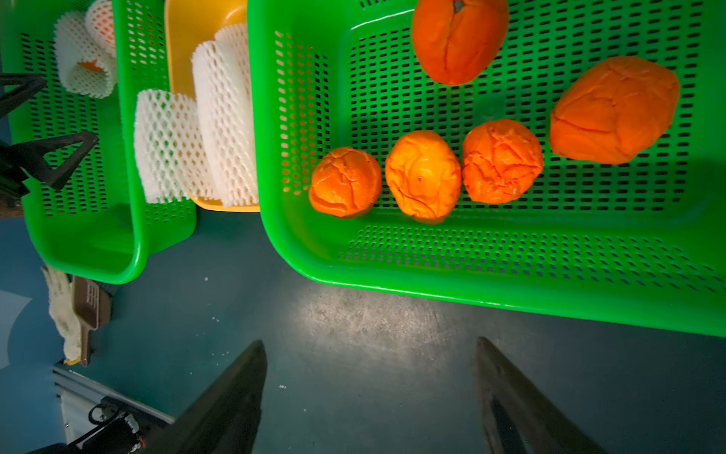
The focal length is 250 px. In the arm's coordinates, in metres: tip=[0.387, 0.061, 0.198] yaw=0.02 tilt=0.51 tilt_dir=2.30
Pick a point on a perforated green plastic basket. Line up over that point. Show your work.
Perforated green plastic basket: pixel (606, 246)
Going straight down, the gripper lands at: (409, 279)
Error right in the picture ~ 0.134 m
Error up in the picture ~ 0.021 m
Picture right, in the arm's axes = (cos(yaw), sin(yaw)) = (cos(0.02), sin(0.02)) = (1.000, 0.020)
Picture up, in the arm's axes = (-sin(yaw), cos(yaw)) = (-0.020, 1.000)
Move = error right * picture right + error up * picture up = 0.134 * (1.000, 0.020) + 0.021 * (-0.020, 1.000) = (0.134, 0.024) m
Target = tip + move = (0.387, 0.061) + (0.134, 0.024) = (0.521, 0.085) m
Length of the move = sqrt(0.134**2 + 0.024**2) = 0.136 m
Lined up already (within 0.02 m)? 0.136 >= 0.02, so no
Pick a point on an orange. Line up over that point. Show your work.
Orange: pixel (422, 163)
Going straight down, the gripper lands at: (409, 279)
Error right in the picture ~ 0.003 m
Error up in the picture ~ 0.080 m
Picture right, in the arm's axes = (cos(yaw), sin(yaw)) = (cos(0.02), sin(0.02)) = (1.000, 0.020)
Picture up, in the arm's axes = (-sin(yaw), cos(yaw)) = (-0.020, 1.000)
Move = error right * picture right + error up * picture up = 0.003 * (1.000, 0.020) + 0.080 * (-0.020, 1.000) = (0.001, 0.080) m
Target = tip + move = (0.387, 0.061) + (0.001, 0.080) = (0.388, 0.141) m
Length of the move = sqrt(0.001**2 + 0.080**2) = 0.080 m
Lined up already (within 0.02 m)? 0.080 >= 0.02, so no
